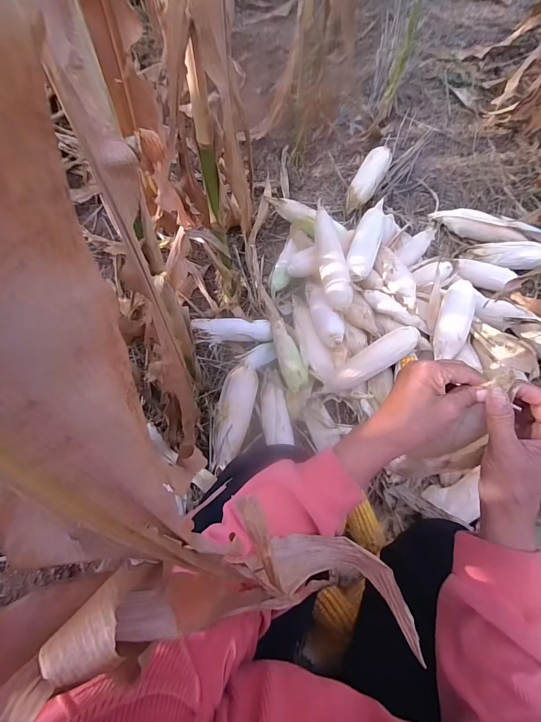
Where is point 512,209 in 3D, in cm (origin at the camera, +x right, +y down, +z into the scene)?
(67.0, -41.8, 99.1)

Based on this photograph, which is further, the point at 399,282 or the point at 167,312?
the point at 399,282

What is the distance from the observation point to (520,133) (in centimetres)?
110.8

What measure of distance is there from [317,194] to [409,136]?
1.267 feet

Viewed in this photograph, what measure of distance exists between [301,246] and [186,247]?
0.386 metres

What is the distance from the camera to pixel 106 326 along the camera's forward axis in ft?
0.318

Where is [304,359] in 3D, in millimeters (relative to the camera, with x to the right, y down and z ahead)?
(77, -4, 821)

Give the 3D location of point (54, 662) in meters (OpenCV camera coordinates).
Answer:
(-0.074, 0.103, 0.122)

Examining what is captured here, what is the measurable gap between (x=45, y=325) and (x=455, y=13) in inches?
77.52

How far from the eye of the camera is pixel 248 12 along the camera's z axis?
1.349m

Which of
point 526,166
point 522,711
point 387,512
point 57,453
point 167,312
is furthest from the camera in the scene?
point 526,166

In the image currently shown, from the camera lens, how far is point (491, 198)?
39.93 inches

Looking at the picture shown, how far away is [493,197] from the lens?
1014mm

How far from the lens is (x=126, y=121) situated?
45.5 cm

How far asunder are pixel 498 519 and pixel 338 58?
4.143ft

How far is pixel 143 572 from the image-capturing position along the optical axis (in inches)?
7.01

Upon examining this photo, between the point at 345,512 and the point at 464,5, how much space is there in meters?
1.938

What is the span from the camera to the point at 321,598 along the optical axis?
0.573 meters

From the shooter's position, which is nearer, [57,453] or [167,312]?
[57,453]

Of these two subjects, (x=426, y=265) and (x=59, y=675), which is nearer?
(x=59, y=675)

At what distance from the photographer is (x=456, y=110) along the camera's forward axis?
3.855 feet

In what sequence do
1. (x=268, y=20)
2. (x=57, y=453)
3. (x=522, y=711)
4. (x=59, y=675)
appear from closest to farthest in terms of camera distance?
(x=57, y=453), (x=59, y=675), (x=522, y=711), (x=268, y=20)

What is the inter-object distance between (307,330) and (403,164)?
0.631m
